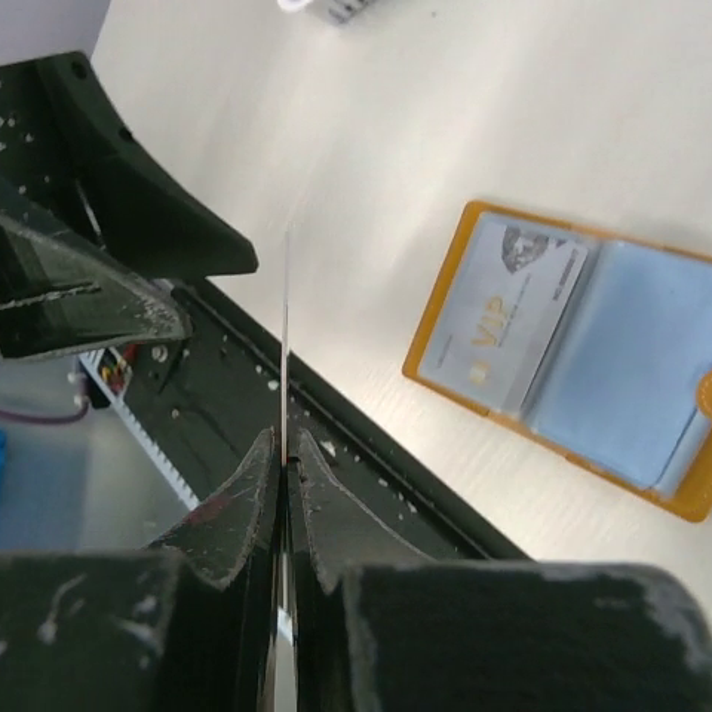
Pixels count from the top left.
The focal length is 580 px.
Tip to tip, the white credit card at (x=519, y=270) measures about 9 cm.
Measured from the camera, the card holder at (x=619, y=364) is 25 cm away.
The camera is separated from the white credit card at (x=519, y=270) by 29 cm.
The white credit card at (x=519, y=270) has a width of 6 cm.
